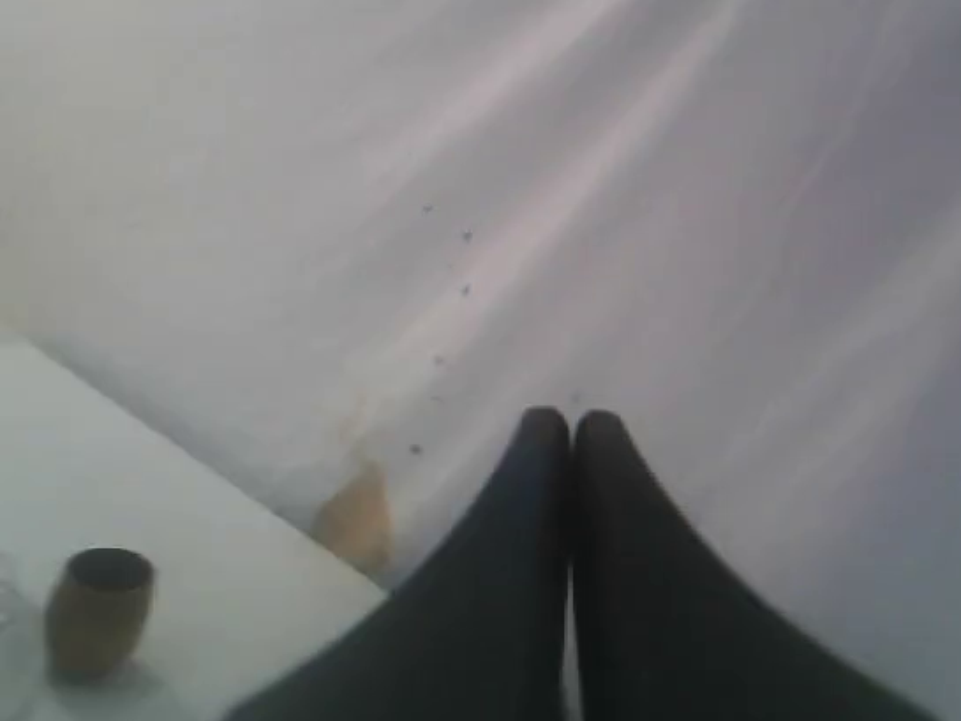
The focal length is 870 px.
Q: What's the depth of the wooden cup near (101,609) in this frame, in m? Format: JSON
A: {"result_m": 0.649}
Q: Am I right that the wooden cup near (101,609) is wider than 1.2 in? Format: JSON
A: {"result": true}
